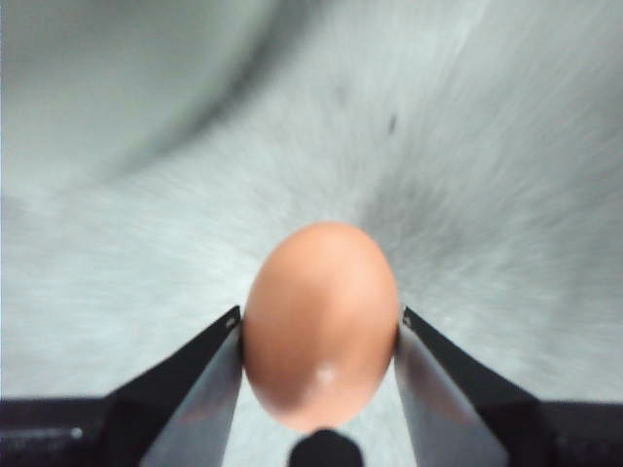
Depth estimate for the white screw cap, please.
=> I can't spot any white screw cap.
